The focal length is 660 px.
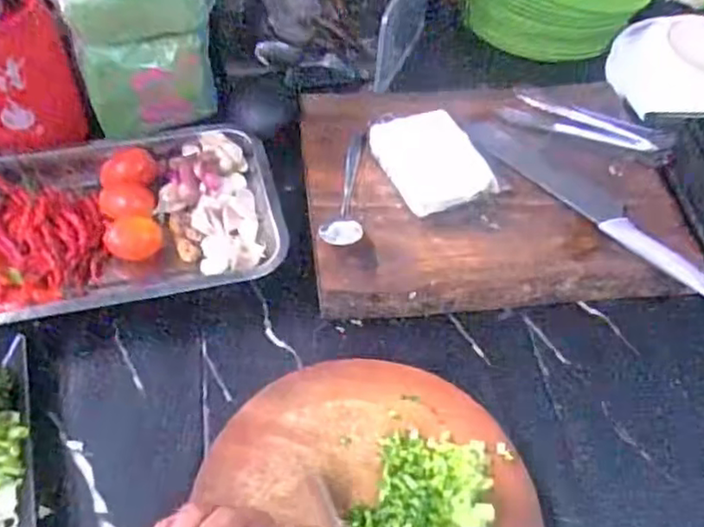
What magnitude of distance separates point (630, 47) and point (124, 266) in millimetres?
667

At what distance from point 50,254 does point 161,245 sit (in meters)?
0.097

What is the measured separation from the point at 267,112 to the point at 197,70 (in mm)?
85

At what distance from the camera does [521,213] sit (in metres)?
0.649

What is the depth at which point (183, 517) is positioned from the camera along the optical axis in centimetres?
43.9

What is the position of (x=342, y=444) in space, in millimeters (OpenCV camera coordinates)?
(-7, 143, 524)

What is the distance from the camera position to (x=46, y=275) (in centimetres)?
59.1

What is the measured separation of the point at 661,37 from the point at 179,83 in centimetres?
58.6

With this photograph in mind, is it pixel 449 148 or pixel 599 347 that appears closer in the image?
pixel 599 347

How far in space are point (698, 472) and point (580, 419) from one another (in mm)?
98

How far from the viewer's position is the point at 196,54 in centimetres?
69.2

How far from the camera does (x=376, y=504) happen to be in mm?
495

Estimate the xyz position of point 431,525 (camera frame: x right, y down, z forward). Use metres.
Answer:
(0.057, 0.188, 0.475)

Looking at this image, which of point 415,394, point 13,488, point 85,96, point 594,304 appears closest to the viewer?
point 13,488

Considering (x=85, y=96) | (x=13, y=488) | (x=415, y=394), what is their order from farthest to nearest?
(x=85, y=96), (x=415, y=394), (x=13, y=488)

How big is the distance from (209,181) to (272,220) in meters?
0.085

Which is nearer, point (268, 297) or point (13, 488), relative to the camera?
point (13, 488)

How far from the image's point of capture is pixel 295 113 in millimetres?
736

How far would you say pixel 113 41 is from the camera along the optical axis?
0.648 metres

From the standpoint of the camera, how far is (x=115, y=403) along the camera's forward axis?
541mm

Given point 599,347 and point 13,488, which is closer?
point 13,488

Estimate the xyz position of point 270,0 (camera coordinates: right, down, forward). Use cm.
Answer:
(-8.8, -28.3, 71.3)

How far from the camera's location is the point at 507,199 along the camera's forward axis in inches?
25.80
